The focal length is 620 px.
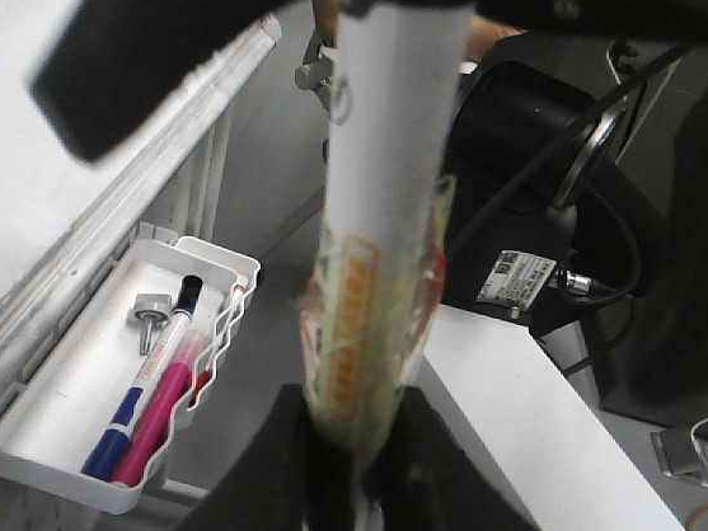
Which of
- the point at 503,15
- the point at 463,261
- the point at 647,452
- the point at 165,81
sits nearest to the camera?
the point at 165,81

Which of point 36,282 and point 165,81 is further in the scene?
point 36,282

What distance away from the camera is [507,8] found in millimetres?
155

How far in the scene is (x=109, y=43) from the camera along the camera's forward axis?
11.4 centimetres

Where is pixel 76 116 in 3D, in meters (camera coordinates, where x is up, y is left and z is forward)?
(0.031, 0.057, 0.129)

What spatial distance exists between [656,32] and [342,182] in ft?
0.306

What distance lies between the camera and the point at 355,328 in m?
0.107

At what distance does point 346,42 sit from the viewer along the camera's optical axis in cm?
8.5

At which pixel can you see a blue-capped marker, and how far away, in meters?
(136, 395), 0.394 meters

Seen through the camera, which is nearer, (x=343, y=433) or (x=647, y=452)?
(x=343, y=433)

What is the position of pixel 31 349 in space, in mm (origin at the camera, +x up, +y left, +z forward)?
(-29, 113, 221)

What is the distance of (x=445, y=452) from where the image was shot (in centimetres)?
9.0

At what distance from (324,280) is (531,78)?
0.332 meters

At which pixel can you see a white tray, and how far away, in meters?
[40,419], 0.367 meters

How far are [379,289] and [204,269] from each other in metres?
0.409

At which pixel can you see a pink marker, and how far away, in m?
[163,413], 0.391 m

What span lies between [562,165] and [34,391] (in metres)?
0.343

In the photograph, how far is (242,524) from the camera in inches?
2.81

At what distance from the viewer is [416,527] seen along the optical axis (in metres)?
0.081

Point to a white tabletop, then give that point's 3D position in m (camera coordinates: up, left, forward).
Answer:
(542,446), at (-0.124, -0.129, 0.436)

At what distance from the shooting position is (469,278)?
0.448 metres
